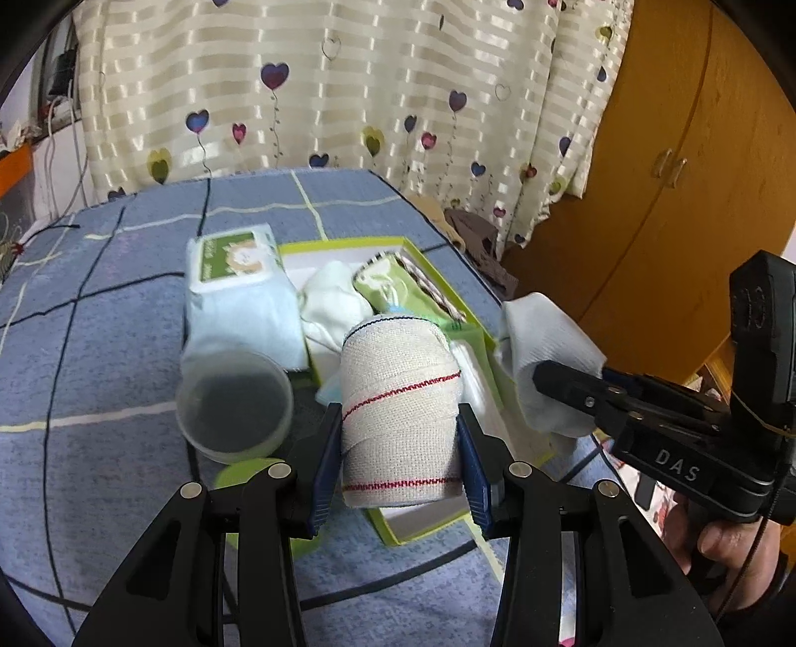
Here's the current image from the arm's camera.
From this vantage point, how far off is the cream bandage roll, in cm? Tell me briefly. 9.8 cm.
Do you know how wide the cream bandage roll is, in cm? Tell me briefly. Probably around 4.1 cm.
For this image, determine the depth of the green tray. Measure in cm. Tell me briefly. Looks like 32.2 cm.
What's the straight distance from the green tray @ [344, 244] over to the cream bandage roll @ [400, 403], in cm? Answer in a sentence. I get 26.1 cm.
